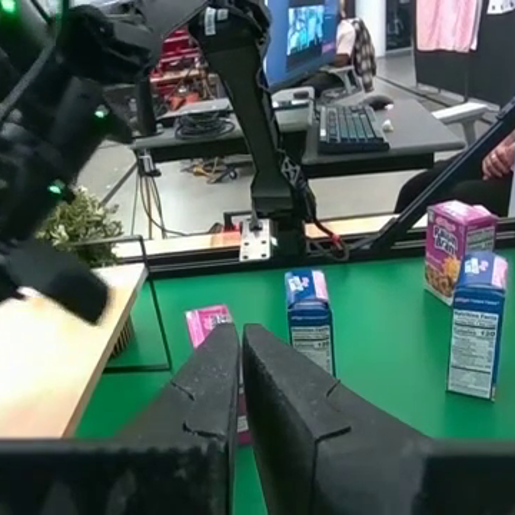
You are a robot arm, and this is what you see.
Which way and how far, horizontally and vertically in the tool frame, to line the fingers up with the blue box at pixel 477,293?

Right 23.6 centimetres, down 11.0 centimetres

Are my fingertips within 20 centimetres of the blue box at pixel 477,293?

No

